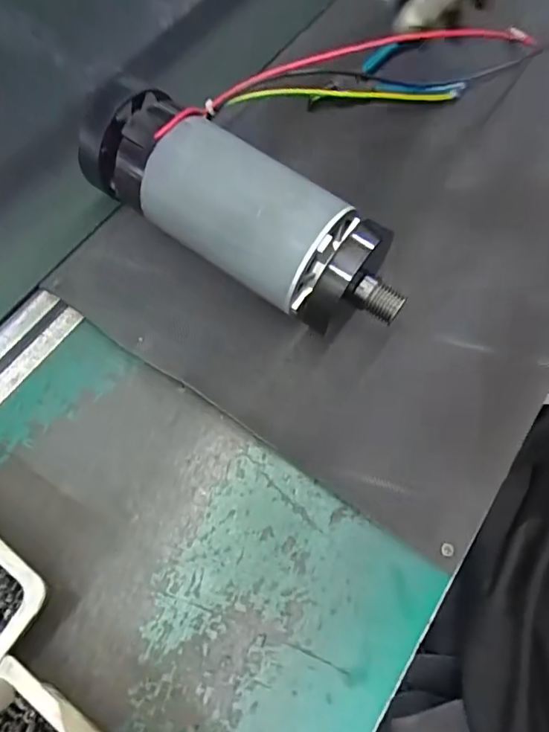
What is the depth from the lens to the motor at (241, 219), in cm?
33.9
